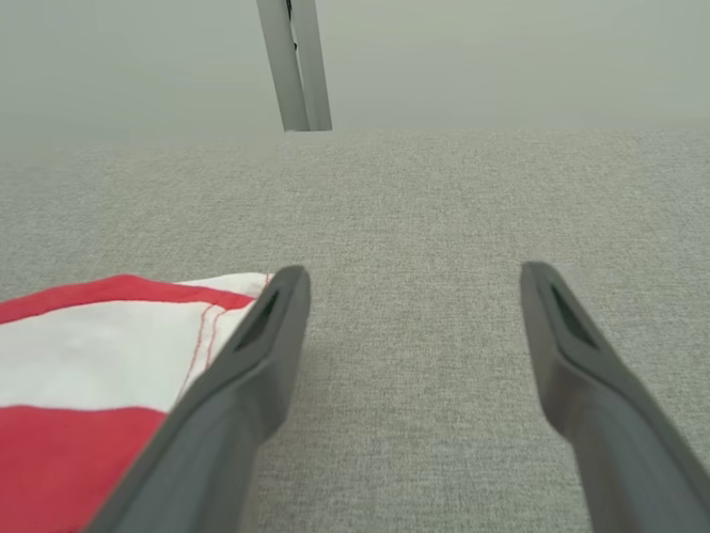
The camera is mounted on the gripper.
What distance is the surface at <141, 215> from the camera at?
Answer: 13.6 inches.
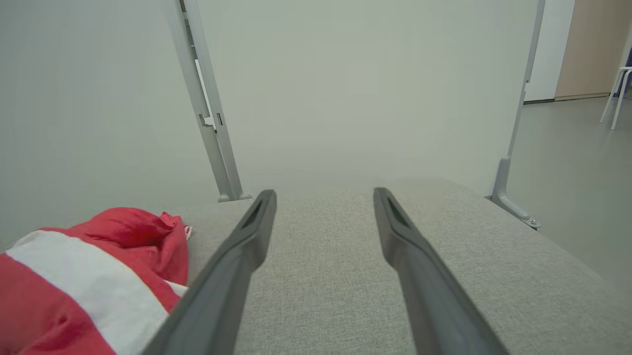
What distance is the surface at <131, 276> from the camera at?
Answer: 7.2 inches.
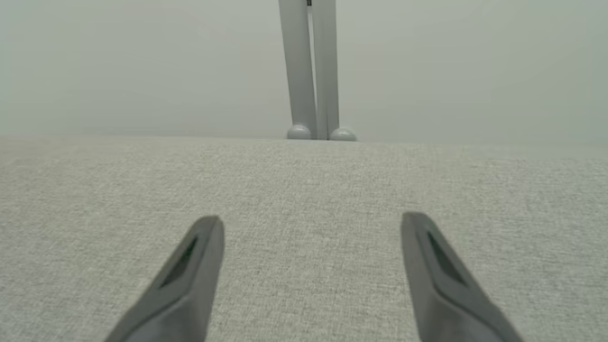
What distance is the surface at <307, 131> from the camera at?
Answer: 27.9 inches.
